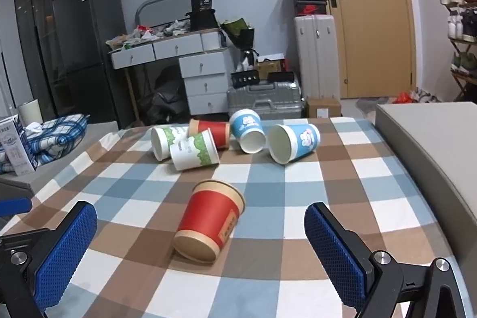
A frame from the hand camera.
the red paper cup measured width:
5.8 cm.
